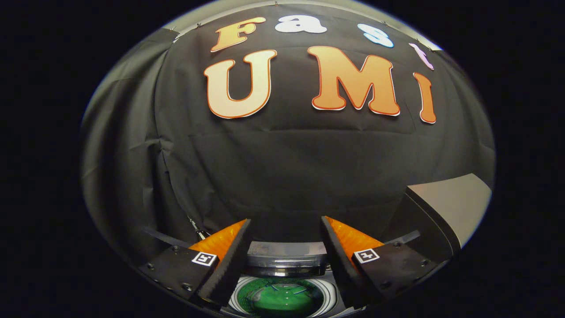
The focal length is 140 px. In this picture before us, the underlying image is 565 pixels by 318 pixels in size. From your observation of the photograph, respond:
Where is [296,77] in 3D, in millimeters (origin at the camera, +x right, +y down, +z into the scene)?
(38, -361, 427)

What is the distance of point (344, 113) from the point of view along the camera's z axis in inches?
17.74

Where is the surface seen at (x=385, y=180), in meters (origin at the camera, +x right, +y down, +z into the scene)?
(0.423, 0.078, 0.512)

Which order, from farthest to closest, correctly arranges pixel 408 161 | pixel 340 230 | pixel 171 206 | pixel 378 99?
pixel 171 206 > pixel 408 161 > pixel 378 99 > pixel 340 230

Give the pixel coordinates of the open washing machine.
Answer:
(286, 260)

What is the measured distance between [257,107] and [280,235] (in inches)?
27.95

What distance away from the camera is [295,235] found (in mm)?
678

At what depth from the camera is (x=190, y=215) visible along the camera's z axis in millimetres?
619

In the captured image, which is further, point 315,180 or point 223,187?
point 223,187

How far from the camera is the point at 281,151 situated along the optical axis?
53.6 cm

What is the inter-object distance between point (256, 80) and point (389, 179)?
2.345 ft

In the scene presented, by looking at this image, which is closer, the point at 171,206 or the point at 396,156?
the point at 396,156

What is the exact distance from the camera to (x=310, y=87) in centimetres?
43.4

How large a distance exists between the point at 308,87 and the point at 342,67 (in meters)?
0.17

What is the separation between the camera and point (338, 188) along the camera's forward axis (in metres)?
0.55

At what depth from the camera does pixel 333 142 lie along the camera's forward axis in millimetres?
496

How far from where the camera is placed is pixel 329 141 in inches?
19.51

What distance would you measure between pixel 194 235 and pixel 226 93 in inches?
36.10
